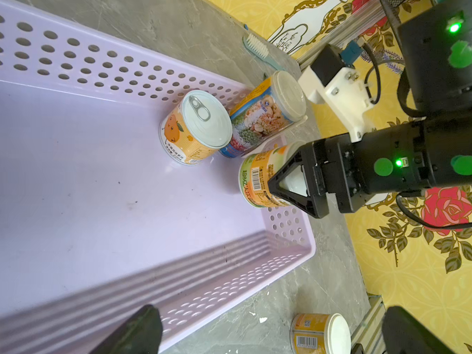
How far does the tall multicoloured jar at x=265, y=115 sit from the gripper fingertips? Roughly is fine.
~26 cm.
How far away is the pull-tab can at x=195, y=127 from the hand's fingertips? Roughly is fine.
~24 cm.
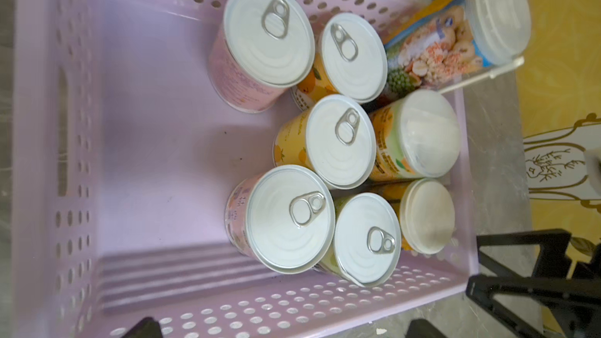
How far does the taller multicoloured jar at x=467, y=22 sit from the gripper fingertips? Roughly is fine.
~23 cm.
